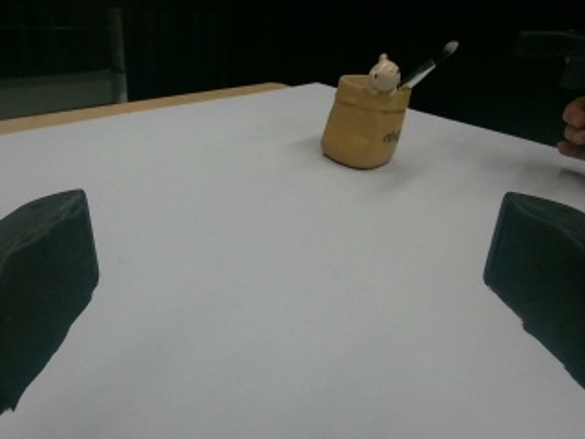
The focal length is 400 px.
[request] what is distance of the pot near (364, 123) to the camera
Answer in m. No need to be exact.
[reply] about 0.39 m
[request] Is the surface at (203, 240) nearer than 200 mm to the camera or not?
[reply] no
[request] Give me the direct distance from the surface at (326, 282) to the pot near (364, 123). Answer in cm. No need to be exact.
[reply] about 20 cm
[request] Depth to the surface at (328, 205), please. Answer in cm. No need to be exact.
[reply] about 33 cm
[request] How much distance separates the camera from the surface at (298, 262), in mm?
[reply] about 255 mm
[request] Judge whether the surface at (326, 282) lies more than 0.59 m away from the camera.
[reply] no
